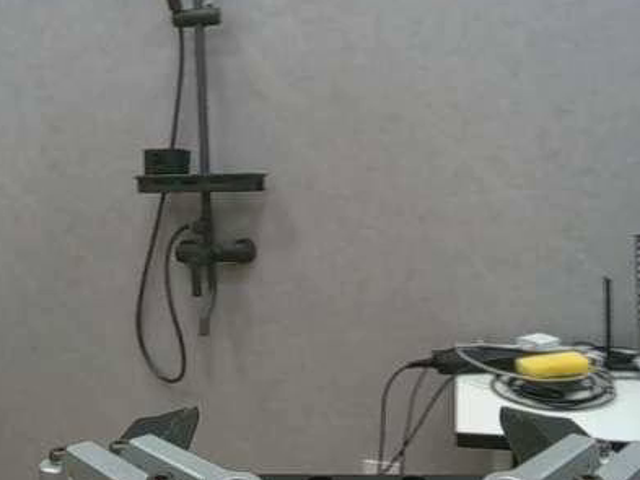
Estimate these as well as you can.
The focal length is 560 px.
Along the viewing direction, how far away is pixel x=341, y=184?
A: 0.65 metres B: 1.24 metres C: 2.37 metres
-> B
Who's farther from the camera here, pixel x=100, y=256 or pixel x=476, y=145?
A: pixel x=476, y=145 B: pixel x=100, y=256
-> B
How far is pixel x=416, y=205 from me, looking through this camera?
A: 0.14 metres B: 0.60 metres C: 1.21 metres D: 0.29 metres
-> C
